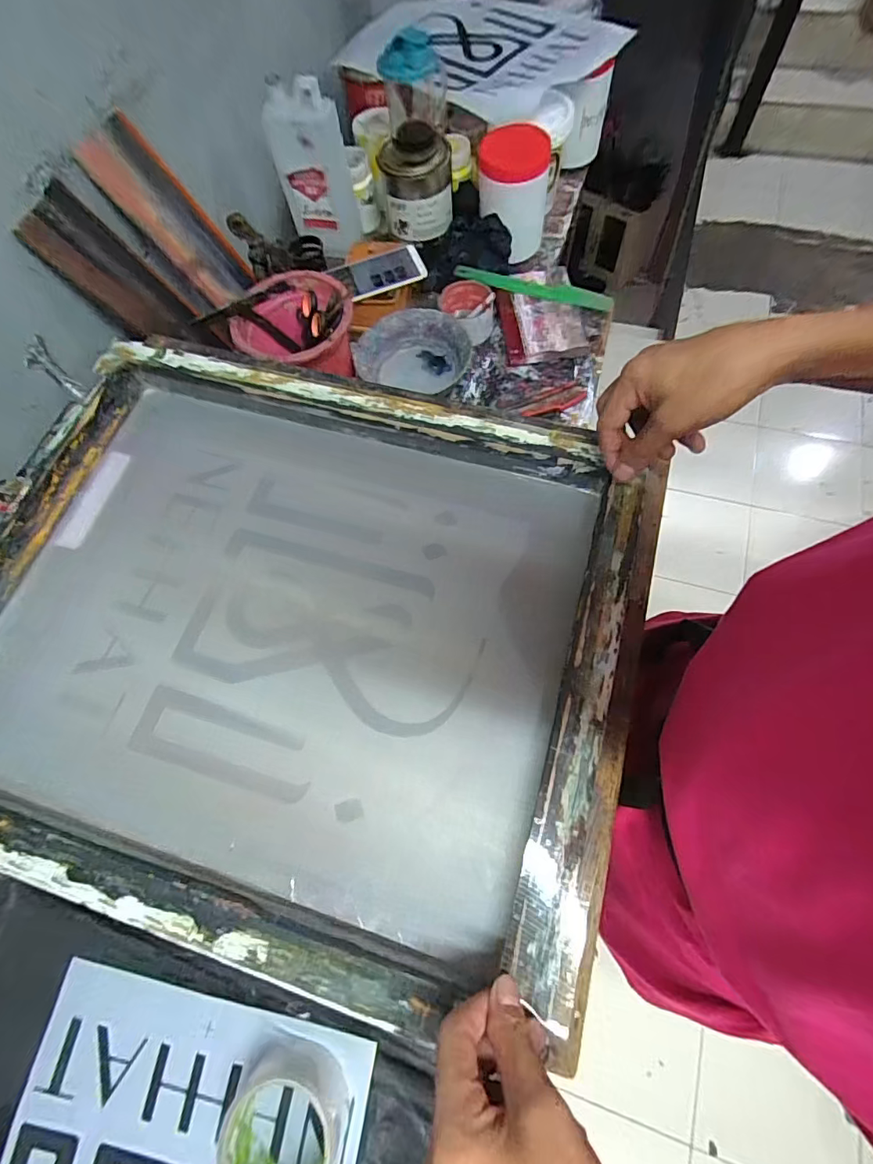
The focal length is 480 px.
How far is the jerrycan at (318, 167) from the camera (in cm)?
72.6
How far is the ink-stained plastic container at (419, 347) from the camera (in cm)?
68.0
